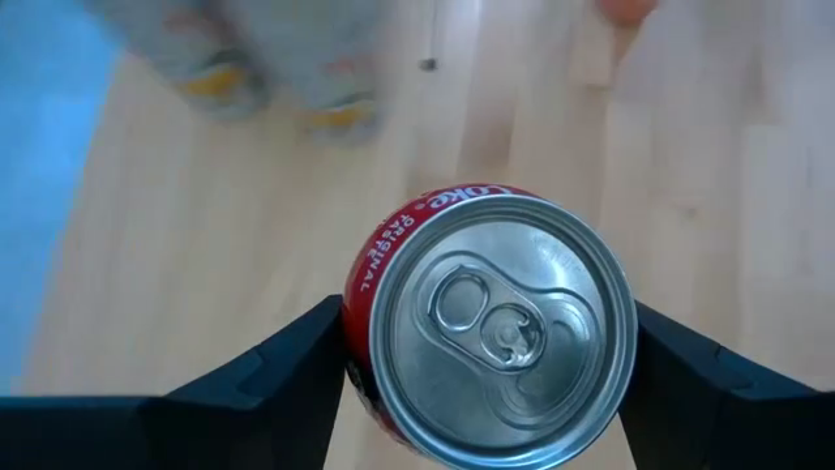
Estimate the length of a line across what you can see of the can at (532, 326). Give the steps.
True size ≈ 5.9 cm
Opposite edges: (345, 326), (637, 326)
Apparent size = 637 - 345 = 292 px
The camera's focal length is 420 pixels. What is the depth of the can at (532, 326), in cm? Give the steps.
Distance from the camera = focal length · true size / apparent size = 420 · 5.9 / 292 = 8.5 cm
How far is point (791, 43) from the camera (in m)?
0.440
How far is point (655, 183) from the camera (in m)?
0.411
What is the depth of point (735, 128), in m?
0.422
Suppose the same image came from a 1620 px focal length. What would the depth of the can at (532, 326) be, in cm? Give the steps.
Distance from the camera = focal length · true size / apparent size = 1620 · 5.9 / 292 = 32.7 cm
